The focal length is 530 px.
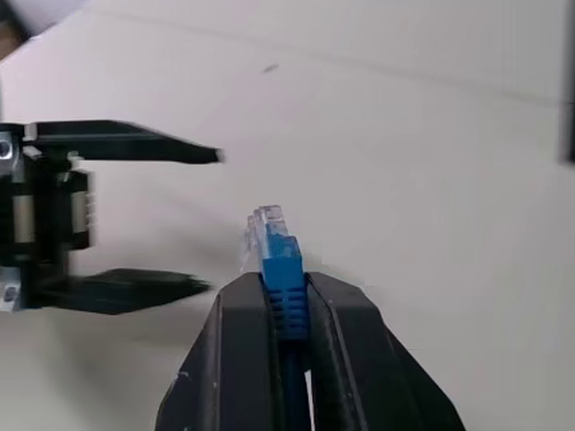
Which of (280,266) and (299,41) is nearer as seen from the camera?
(280,266)

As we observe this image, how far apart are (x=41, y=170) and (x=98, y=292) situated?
2.04 inches

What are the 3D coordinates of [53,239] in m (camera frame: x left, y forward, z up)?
(0.092, 0.200, -0.009)

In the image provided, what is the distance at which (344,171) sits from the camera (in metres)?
0.28

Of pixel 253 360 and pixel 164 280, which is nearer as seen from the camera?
pixel 253 360

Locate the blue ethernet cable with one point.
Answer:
(275, 271)

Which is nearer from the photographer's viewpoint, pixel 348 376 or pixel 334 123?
pixel 348 376

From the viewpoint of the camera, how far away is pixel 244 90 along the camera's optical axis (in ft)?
1.24

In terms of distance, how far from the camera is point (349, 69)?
0.35 meters

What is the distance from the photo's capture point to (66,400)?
22.5 centimetres

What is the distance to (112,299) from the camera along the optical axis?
0.641 feet

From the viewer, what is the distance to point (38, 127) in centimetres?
19.9

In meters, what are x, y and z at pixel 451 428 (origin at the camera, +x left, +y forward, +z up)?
(-0.019, 0.063, -0.025)

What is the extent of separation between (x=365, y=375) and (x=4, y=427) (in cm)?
22.4

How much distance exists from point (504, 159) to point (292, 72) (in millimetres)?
168

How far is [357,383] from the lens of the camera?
0.07m

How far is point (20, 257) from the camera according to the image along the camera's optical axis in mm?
190

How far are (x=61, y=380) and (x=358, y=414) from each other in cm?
21.4
